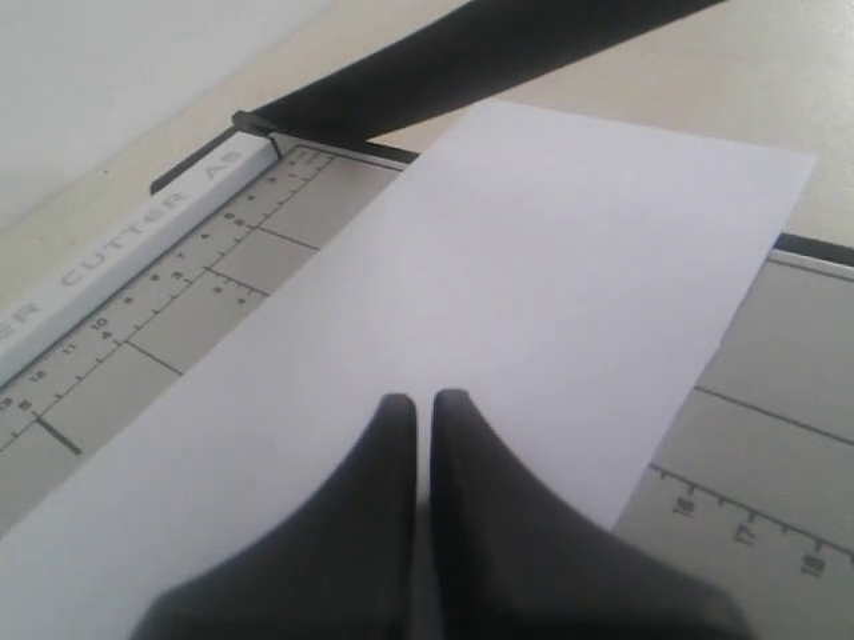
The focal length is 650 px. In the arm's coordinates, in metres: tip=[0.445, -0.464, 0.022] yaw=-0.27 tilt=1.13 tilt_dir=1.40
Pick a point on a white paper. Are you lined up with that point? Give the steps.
White paper: pixel (507, 267)
Going straight down, the gripper lands at: (448, 502)
Error right in the image ≈ 0.016 m
Error up in the image ≈ 0.065 m
Image right, in the arm's axes = (cos(yaw), sin(yaw)) = (cos(-0.27), sin(-0.27)) = (0.964, -0.267)
Image up, in the arm's axes = (-sin(yaw), cos(yaw)) = (0.267, 0.964)
Move = error right * image right + error up * image up = 0.016 * (0.964, -0.267) + 0.065 * (0.267, 0.964) = (0.033, 0.058) m
Target = tip + move = (0.445, -0.464) + (0.033, 0.058) = (0.478, -0.406) m
Length of the move = sqrt(0.033^2 + 0.058^2) = 0.067 m
Lined up (within 0.02 m)? 0.067 >= 0.02, so no
